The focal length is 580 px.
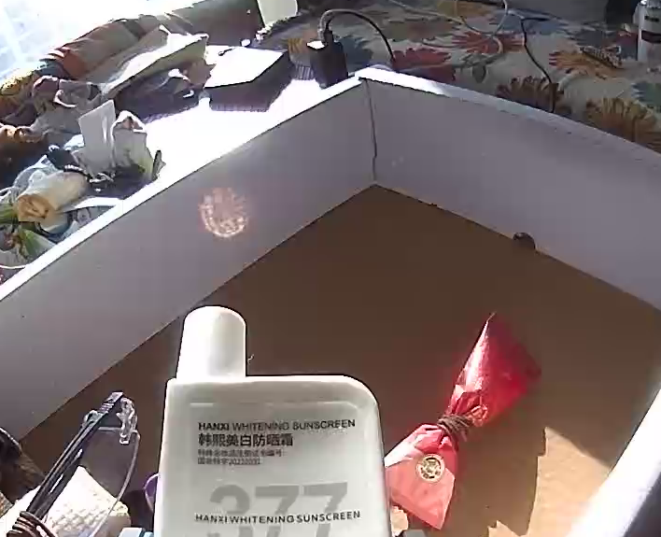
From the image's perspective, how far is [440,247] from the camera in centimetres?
40.7

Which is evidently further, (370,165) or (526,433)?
(370,165)

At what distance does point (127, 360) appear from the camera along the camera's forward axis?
0.357 metres

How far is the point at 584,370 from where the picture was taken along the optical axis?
1.009 ft

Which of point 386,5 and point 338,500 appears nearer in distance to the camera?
point 338,500

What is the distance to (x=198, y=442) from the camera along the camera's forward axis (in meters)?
0.109

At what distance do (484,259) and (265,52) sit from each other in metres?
0.757

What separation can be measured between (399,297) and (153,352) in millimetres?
163

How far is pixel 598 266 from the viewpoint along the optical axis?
362mm

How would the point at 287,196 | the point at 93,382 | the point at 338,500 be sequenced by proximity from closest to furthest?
the point at 338,500 → the point at 93,382 → the point at 287,196

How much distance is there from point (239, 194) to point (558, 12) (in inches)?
41.64

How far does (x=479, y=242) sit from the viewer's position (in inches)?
16.04

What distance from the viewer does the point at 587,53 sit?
0.920 metres

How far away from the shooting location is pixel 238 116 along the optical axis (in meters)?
0.835

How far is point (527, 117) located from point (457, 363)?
165 millimetres

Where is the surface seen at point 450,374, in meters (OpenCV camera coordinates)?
(0.068, 0.058, 0.317)

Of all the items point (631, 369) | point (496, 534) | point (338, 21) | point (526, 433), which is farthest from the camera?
point (338, 21)

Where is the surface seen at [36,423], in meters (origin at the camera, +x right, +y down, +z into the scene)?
(-0.186, 0.092, 0.320)

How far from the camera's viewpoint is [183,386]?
117mm

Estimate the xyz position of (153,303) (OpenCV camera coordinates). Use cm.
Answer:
(-11.4, 2.1, 36.2)

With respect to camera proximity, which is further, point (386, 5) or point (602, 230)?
point (386, 5)

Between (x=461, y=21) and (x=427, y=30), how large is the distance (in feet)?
0.314

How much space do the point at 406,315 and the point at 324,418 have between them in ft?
0.816
